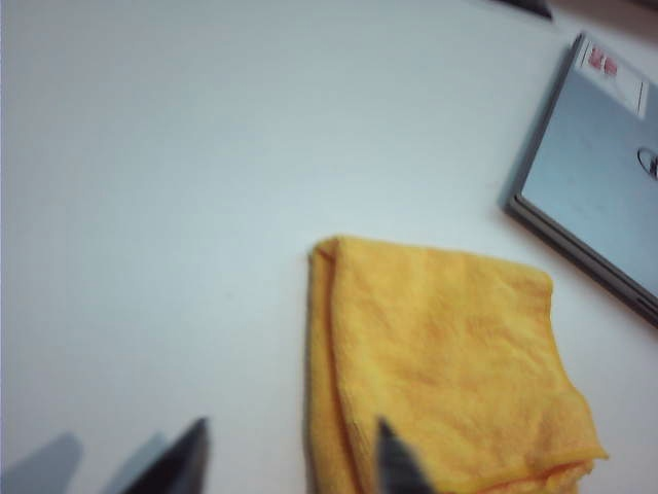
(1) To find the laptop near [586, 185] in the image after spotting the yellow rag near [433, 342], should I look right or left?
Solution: right
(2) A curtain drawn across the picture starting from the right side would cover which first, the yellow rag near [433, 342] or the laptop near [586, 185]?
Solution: the laptop
